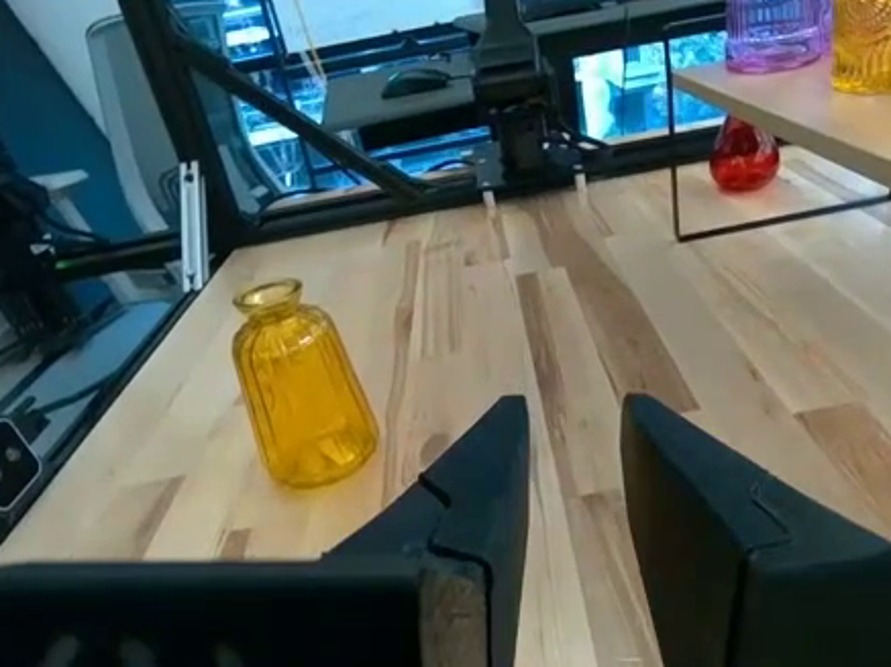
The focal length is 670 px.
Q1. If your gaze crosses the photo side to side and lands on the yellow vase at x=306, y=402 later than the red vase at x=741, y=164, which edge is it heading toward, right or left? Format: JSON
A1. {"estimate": "left"}

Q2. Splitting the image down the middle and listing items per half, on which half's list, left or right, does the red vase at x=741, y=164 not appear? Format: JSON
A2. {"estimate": "left"}

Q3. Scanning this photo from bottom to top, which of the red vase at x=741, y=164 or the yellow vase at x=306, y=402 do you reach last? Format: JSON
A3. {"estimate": "the red vase"}

